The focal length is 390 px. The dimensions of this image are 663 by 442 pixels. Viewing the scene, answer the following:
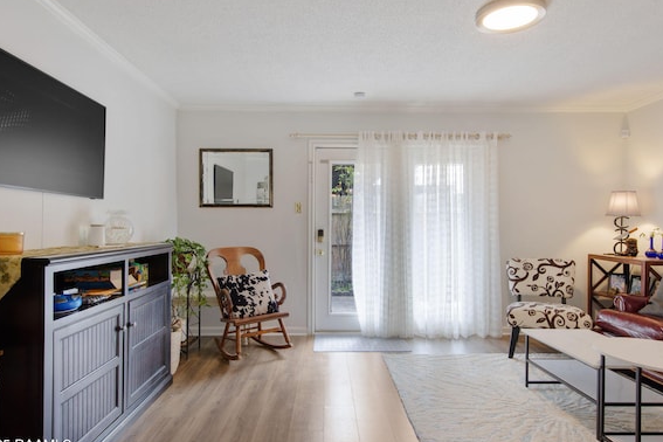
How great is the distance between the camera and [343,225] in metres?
4.16

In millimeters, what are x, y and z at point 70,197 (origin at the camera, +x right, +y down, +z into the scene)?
(-1593, -148, 2442)

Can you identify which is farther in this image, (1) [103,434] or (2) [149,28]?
(2) [149,28]

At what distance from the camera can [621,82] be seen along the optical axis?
3.32 meters

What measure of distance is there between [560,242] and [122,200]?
165 inches

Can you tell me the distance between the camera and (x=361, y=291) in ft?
13.1

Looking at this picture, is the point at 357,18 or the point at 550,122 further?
the point at 550,122

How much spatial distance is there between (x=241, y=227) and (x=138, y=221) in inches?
41.1

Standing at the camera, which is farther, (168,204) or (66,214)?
(168,204)

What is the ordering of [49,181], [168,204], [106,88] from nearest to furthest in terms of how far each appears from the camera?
1. [49,181]
2. [106,88]
3. [168,204]

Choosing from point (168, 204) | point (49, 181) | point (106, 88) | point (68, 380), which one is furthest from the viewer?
point (168, 204)

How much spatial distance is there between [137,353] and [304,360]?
1386mm

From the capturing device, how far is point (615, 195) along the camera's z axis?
379 cm

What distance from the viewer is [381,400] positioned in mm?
2642

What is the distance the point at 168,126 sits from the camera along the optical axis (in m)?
3.93

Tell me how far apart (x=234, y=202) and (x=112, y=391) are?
2224mm

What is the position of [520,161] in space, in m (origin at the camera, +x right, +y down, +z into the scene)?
(2.01, -0.63, 4.09)

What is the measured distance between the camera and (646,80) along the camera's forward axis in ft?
10.7

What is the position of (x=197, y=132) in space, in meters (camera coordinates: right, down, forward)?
(-1.40, -0.92, 4.12)

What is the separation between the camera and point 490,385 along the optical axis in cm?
282

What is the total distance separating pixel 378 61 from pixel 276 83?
0.97m

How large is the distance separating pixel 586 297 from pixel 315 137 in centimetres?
333

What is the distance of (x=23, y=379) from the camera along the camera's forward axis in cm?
166
